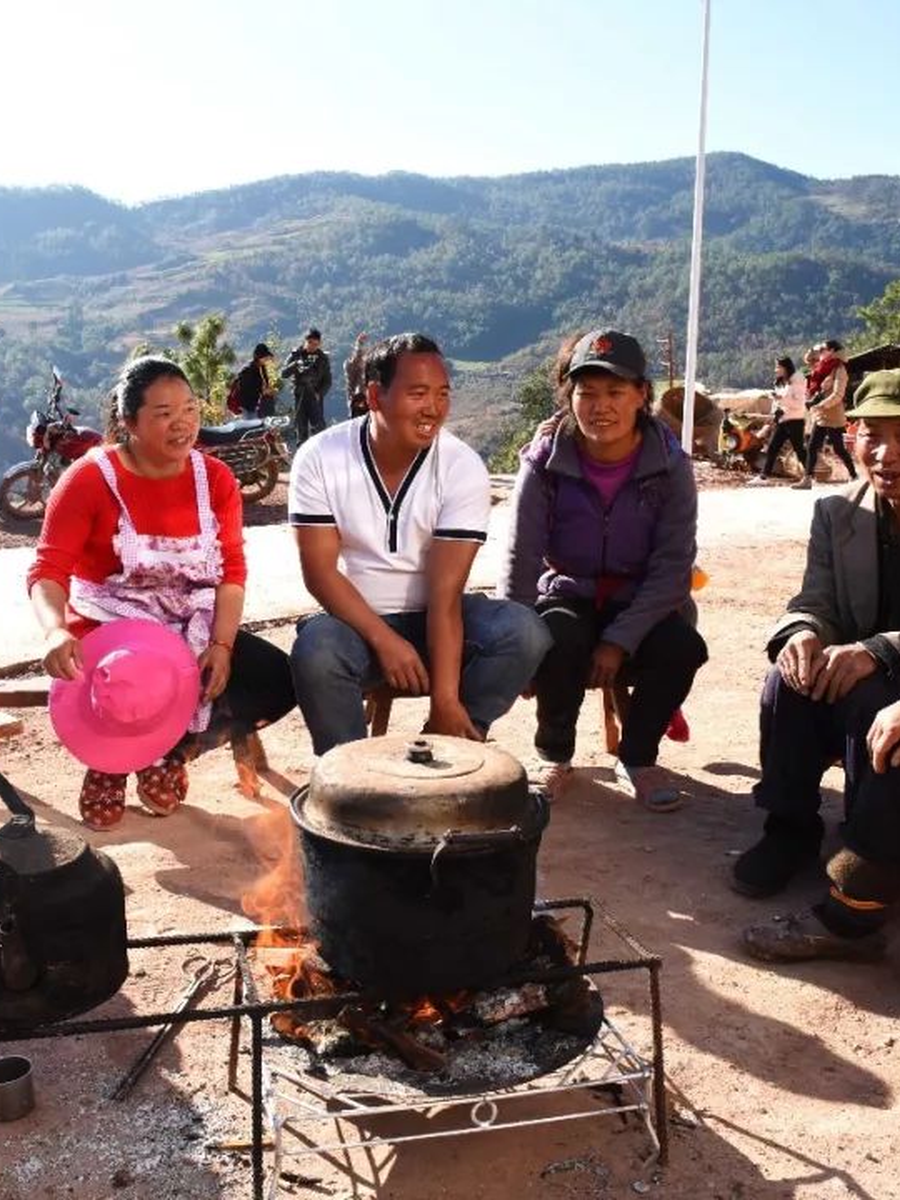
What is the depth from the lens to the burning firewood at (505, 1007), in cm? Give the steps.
Edges: (472, 1012), (547, 995)
Real span across the line of sight ≈ 14.9 cm
Span in pixels = √((547 − 472)² + (1012 − 995)²) = 77 px
Focal length ≈ 1190 px
Distance = focal length × real span ÷ span in pixels = 1190 × 14.9 ÷ 77 = 230.3 cm
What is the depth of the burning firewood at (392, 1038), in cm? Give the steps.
Edges: (342, 1011), (445, 1064)
Real span across the line of sight ≈ 21.5 cm
Span in pixels = √((445 − 342)² + (1064 − 1011)²) = 116 px
Distance = focal length × real span ÷ span in pixels = 1190 × 21.5 ÷ 116 = 220.6 cm
